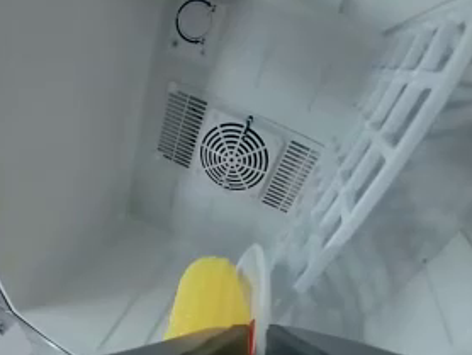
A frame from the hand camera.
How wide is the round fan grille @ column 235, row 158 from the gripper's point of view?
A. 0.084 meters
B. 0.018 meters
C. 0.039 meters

A

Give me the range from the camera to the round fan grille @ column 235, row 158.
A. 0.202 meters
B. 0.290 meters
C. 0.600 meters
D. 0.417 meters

B

